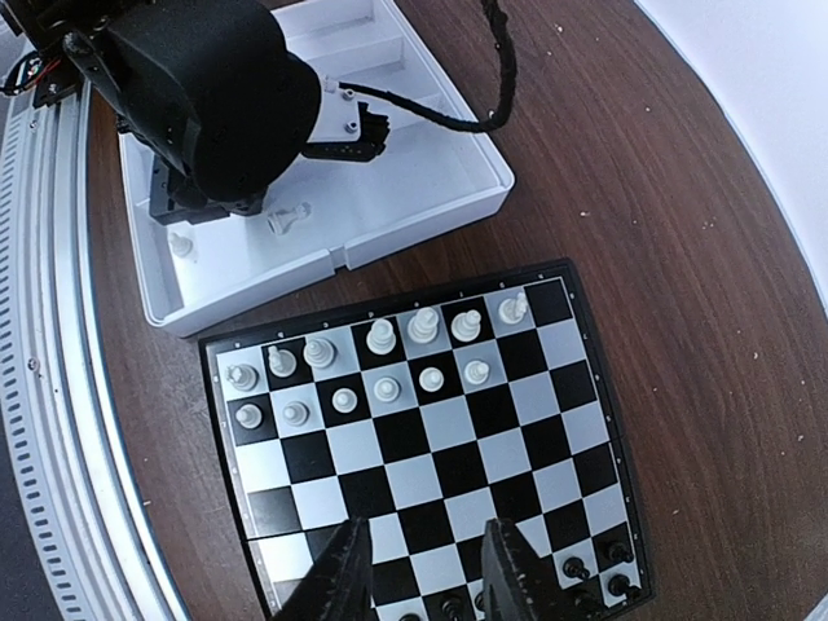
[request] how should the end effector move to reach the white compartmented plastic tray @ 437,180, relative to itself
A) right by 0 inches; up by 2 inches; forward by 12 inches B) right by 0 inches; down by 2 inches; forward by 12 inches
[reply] A
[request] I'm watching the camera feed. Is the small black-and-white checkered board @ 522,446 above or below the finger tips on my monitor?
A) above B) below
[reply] A
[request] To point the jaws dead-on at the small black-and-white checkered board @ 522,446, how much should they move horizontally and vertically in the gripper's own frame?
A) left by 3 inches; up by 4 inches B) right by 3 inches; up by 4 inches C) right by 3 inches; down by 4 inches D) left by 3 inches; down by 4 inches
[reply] C
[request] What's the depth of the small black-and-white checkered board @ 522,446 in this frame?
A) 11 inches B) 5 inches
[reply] A
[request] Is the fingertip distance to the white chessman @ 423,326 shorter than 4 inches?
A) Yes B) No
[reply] B
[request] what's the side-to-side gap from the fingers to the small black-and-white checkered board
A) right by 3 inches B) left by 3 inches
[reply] A
